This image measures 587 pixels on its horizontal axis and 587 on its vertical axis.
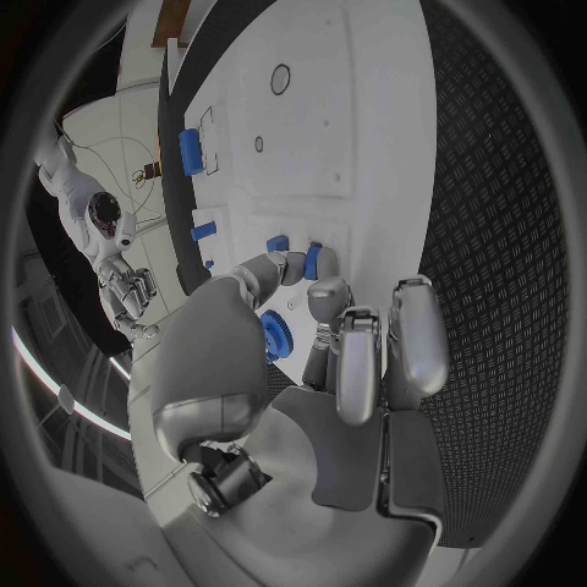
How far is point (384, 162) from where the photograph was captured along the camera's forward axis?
0.265 ft

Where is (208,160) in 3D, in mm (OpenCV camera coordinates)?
(-115, -139, 173)

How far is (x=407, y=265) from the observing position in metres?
0.10

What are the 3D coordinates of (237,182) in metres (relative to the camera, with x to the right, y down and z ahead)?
(-0.071, -0.108, 0.177)

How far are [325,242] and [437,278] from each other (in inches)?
3.29

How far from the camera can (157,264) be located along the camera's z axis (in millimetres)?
1467

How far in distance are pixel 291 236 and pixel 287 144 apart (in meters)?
0.06

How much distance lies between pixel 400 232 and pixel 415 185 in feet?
0.09

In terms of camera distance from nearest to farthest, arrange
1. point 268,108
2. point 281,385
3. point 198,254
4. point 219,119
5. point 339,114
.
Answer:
point 339,114, point 268,108, point 219,119, point 281,385, point 198,254

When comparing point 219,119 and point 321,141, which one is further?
point 219,119

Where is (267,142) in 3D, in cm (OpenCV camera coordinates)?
(-2.6, -10.6, 12.2)

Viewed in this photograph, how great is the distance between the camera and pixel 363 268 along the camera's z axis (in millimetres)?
117

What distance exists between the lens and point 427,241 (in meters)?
0.09

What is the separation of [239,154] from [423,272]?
20.2cm

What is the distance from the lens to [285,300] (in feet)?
0.64

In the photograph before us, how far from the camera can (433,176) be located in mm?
66

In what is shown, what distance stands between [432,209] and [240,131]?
0.609 feet

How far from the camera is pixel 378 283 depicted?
113mm

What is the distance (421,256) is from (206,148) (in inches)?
10.18

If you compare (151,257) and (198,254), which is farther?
(151,257)

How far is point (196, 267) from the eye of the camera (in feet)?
1.58

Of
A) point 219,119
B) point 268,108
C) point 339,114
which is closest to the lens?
point 339,114

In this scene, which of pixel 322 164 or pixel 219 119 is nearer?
pixel 322 164
